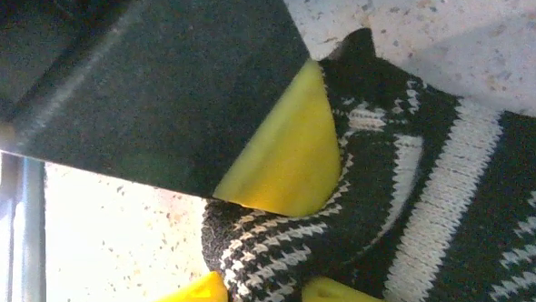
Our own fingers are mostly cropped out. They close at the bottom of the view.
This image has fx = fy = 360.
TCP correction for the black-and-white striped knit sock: Right: 1.6 inches, up: 0.8 inches
